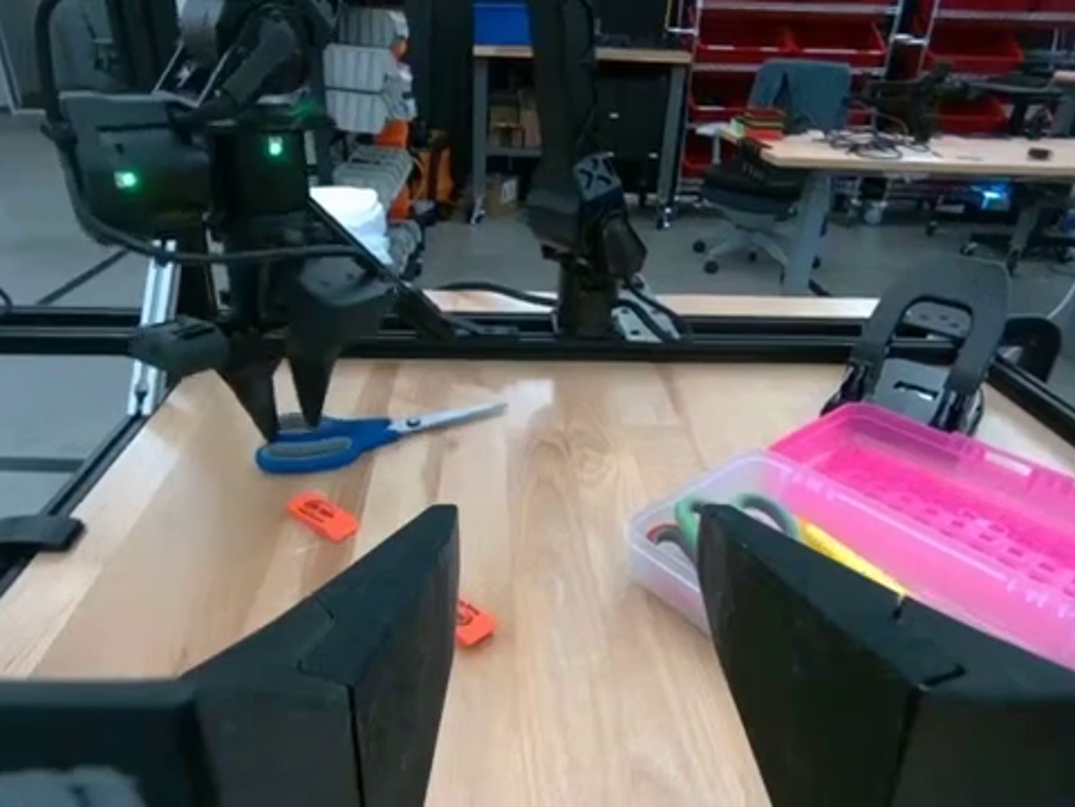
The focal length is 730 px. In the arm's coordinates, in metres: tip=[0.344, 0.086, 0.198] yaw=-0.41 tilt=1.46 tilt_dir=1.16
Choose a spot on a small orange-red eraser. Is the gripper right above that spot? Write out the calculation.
Small orange-red eraser: at (316, 512)
Going straight down, the gripper lands: below the image
Gap right in the image: about -0.130 m
Gap up in the image: about 0.285 m
Image right, in the arm's axes = (cos(yaw), sin(yaw)) = (cos(-0.41), sin(-0.41)) = (0.917, -0.399)
Image up, in the arm's axes = (-sin(yaw), cos(yaw)) = (0.399, 0.917)
Move = gap right * image right + gap up * image up = -0.130 * (0.917, -0.399) + 0.285 * (0.399, 0.917) = (-0.005, 0.313) m
Target = tip + move = (0.344, 0.086) + (-0.005, 0.313) = (0.339, 0.399) m
Distance to move = sqrt((-0.005)^2 + 0.313^2) = 0.313 m
Lined up (within 0.02 m)? 0.313 >= 0.02, so no
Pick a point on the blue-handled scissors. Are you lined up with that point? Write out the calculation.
Blue-handled scissors: at (316, 449)
Going straight down, the gripper lands: below the image
Gap right in the image: about -0.144 m
Gap up in the image: about 0.347 m
Image right, in the arm's axes = (cos(yaw), sin(yaw)) = (cos(-0.41), sin(-0.41)) = (0.917, -0.399)
Image up, in the arm's axes = (-sin(yaw), cos(yaw)) = (0.399, 0.917)
Move = gap right * image right + gap up * image up = -0.144 * (0.917, -0.399) + 0.347 * (0.399, 0.917) = (0.006, 0.376) m
Target = tip + move = (0.344, 0.086) + (0.006, 0.376) = (0.350, 0.462) m
Distance to move = sqrt(0.006^2 + 0.376^2) = 0.376 m
Lined up (within 0.02 m)? 0.376 >= 0.02, so no
